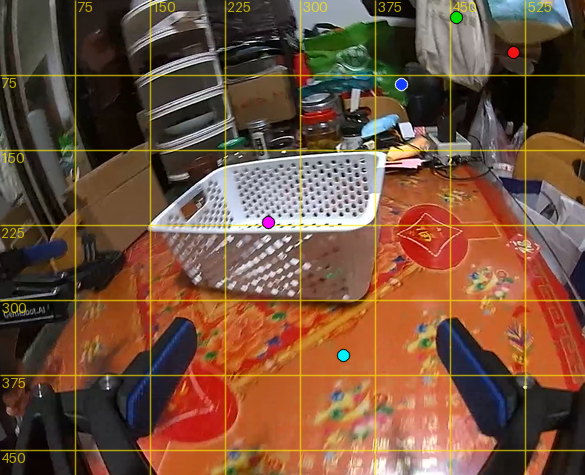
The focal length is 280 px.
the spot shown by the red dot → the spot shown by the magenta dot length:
85.6 cm.
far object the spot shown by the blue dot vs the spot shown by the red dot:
The spot shown by the blue dot.
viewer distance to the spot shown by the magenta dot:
52.6 cm.
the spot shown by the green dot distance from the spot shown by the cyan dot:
84.0 cm.
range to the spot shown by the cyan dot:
27.8 cm.
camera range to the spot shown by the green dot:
49.0 cm.
